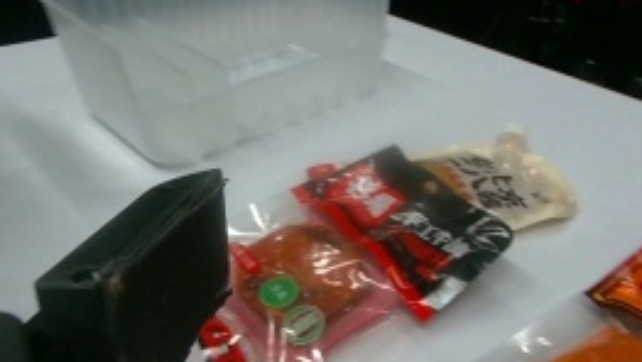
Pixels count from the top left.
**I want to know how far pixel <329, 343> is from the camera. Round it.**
0.23 metres

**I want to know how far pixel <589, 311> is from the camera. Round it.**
0.26 metres

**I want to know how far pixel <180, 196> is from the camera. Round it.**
0.08 metres

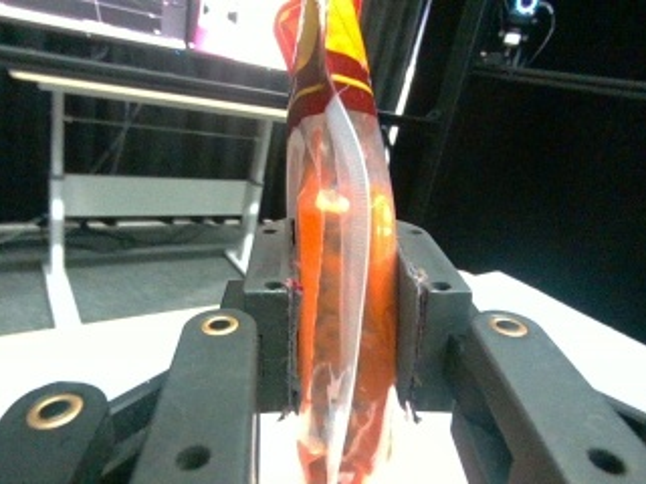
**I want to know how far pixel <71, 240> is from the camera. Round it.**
1.81 metres

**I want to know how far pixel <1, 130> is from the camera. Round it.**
1.55 metres

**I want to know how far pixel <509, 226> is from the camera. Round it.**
1.39 metres

